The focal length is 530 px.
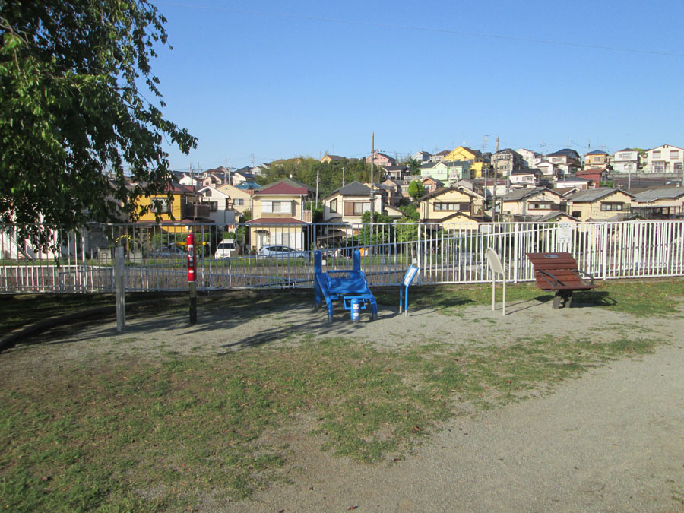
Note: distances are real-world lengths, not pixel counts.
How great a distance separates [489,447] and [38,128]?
5.78 m

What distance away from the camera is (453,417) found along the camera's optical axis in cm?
500

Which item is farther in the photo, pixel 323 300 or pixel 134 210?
pixel 323 300

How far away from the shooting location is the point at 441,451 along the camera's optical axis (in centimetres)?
431

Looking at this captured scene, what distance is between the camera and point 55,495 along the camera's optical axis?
140 inches

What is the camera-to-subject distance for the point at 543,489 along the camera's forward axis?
373 cm

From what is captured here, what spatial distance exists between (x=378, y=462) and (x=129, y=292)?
898 centimetres

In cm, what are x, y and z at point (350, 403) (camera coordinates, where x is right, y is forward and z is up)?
(9, 530, -146)

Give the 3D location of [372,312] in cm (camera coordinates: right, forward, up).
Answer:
(56, 963, -101)

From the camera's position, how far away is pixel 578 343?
7.71 m

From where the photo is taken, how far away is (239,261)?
481 inches

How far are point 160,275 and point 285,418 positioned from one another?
7599mm

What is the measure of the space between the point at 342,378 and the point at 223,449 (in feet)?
6.80

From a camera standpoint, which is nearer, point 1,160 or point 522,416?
point 522,416

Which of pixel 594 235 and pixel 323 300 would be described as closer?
pixel 323 300

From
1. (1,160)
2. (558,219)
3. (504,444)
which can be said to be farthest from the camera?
(558,219)

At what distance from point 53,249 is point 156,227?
2079 millimetres

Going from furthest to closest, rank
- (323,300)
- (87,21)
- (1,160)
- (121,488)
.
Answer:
1. (323,300)
2. (87,21)
3. (1,160)
4. (121,488)

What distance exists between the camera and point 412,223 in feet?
43.1

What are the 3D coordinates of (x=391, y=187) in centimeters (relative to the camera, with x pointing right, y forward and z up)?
(653, 7006, 908)

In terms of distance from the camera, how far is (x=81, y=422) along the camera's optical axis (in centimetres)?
474

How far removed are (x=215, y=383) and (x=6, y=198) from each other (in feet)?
15.0

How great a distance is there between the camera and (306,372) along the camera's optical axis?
6320mm
